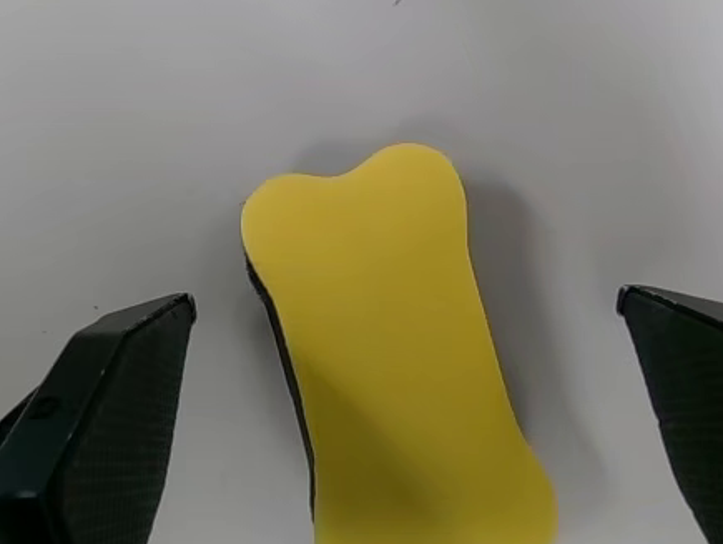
Tell me how far it is between the spot at (519, 451) and the dark underside near (286, 365).
A: 27 millimetres
B: 39 millimetres
C: 81 millimetres
D: 56 millimetres
B
Measure the spot at (451, 50) to the spot at (231, 188), straight line.
A: 47 millimetres
B: 98 millimetres
A
Guess how far the spot at (451, 50) is from the lens.
A: 43 millimetres
B: 71 millimetres
C: 120 millimetres
D: 201 millimetres
C
the dark underside near (286, 365) further than 80 millimetres from cam
A: No
B: Yes
B
What's the camera depth reading for the spot at (371, 193)?
A: 102 millimetres
B: 174 millimetres
A
Give the depth of the spot at (67, 393) relative to the camera.
A: 68 millimetres
B: 44 millimetres
A
depth of the spot at (231, 188)
A: 185 millimetres
B: 117 millimetres
B
The spot at (396, 5) — depth?
A: 119 millimetres
B: 167 millimetres
A
